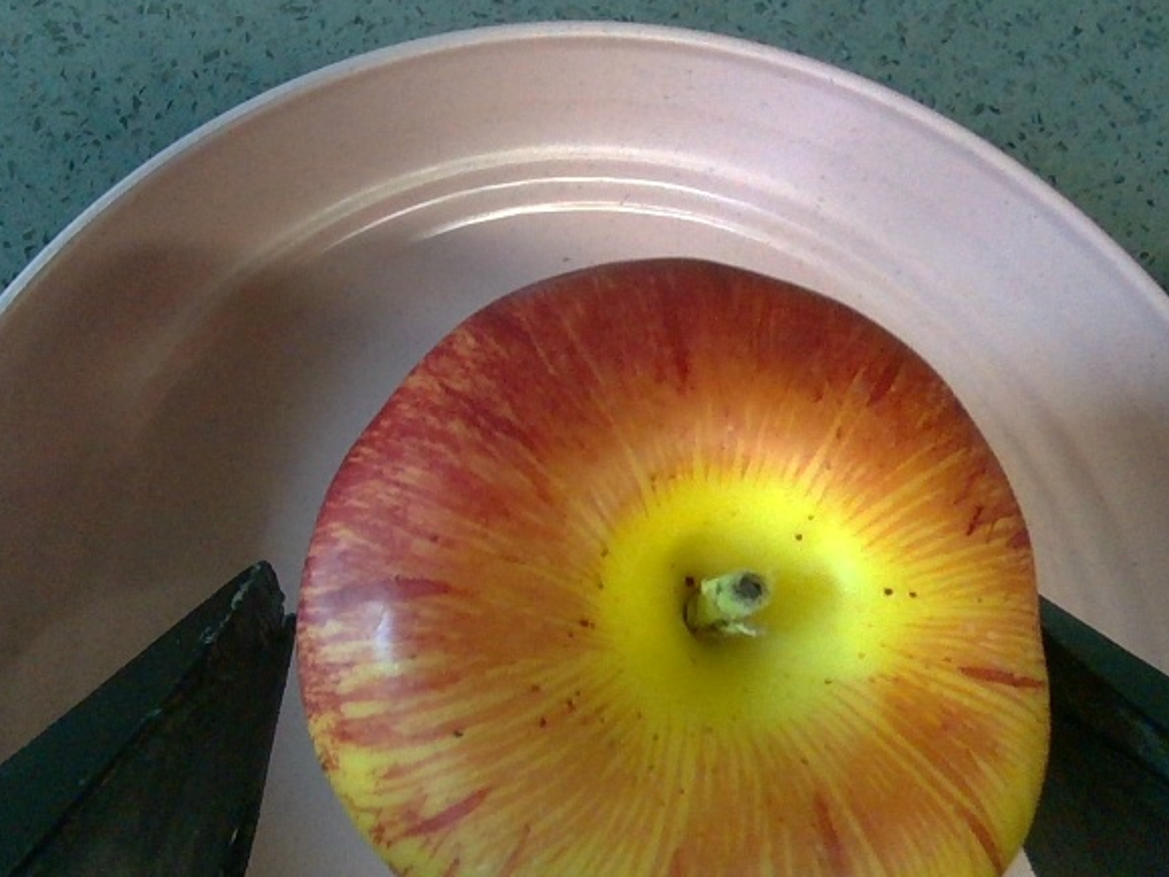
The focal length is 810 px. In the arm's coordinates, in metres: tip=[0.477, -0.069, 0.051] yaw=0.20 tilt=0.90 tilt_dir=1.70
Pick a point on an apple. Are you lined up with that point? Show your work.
Apple: at (676, 597)
Where the gripper would land if it went straight down: (603, 574)
Error right in the image ≈ 0.000 m
Error up in the image ≈ -0.008 m
Image right, in the arm's axes = (cos(yaw), sin(yaw)) = (cos(0.20), sin(0.20)) = (0.980, 0.199)
Image up, in the arm's axes = (-sin(yaw), cos(yaw)) = (-0.199, 0.980)
Move = error right * image right + error up * image up = 0.000 * (0.980, 0.199) + (-0.008) * (-0.199, 0.980) = (0.002, -0.008) m
Target = tip + move = (0.477, -0.069) + (0.002, -0.008) = (0.479, -0.077) m
Distance to move = sqrt(0.002^2 + (-0.008)^2) = 0.008 m
Lined up (within 0.02 m)? 0.008 < 0.02, so yes
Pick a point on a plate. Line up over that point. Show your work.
Plate: at (192, 373)
Where the gripper would land if it went straight down: (603, 574)
Error right in the image ≈ -0.060 m
Error up in the image ≈ 0.031 m
Image right, in the arm's axes = (cos(yaw), sin(yaw)) = (cos(0.20), sin(0.20)) = (0.980, 0.199)
Image up, in the arm's axes = (-sin(yaw), cos(yaw)) = (-0.199, 0.980)
Move = error right * image right + error up * image up = -0.060 * (0.980, 0.199) + 0.031 * (-0.199, 0.980) = (-0.065, 0.018) m
Target = tip + move = (0.477, -0.069) + (-0.065, 0.018) = (0.412, -0.051) m
Distance to move = sqrt((-0.065)^2 + 0.018^2) = 0.067 m
Already lined up (within 0.02 m)? 0.067 >= 0.02, so no
